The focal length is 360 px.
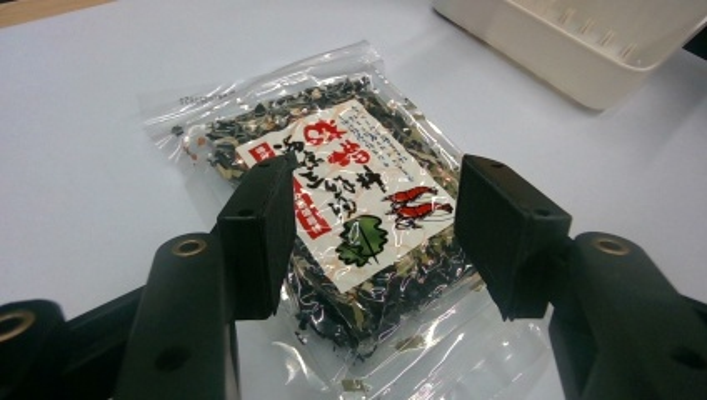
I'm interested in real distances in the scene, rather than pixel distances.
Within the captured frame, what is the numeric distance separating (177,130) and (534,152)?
0.878ft

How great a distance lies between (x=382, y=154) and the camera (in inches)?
9.69

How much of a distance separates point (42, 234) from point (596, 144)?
0.400 meters

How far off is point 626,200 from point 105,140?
37.7cm

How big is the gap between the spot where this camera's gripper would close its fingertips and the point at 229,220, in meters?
0.044

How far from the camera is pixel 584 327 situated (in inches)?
2.58

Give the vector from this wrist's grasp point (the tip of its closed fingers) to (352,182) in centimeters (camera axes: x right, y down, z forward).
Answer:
(-0.5, -0.7, 12.0)

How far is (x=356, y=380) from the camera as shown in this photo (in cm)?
17.0

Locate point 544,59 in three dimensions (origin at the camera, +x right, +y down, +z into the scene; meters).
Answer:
(0.175, -0.130, 0.329)

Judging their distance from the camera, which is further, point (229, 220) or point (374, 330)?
point (374, 330)

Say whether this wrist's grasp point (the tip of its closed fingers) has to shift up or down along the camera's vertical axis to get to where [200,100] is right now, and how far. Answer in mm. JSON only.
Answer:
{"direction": "up", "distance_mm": 69}

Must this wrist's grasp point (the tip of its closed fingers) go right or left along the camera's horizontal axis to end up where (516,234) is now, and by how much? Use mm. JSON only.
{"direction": "right", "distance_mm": 32}

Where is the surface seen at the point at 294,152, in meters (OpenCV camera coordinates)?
(-0.038, -0.031, 0.235)

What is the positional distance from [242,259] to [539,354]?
0.186 m

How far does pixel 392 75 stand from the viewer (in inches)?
12.69

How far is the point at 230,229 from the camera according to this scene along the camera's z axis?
7.8cm

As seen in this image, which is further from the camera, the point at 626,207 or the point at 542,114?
the point at 542,114

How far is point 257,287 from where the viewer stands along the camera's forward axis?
8.2 cm

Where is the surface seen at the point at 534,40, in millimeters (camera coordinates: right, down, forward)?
(165, -145, 327)

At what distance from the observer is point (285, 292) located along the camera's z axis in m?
0.184

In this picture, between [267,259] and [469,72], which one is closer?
[267,259]

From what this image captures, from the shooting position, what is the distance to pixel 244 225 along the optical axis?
0.078m

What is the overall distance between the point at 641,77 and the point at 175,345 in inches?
14.70

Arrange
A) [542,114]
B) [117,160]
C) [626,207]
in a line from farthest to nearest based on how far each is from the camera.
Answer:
1. [542,114]
2. [626,207]
3. [117,160]

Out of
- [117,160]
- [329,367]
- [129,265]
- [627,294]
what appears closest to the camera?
[627,294]

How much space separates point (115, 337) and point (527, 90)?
36.5 cm

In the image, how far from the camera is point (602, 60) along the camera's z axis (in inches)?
11.54
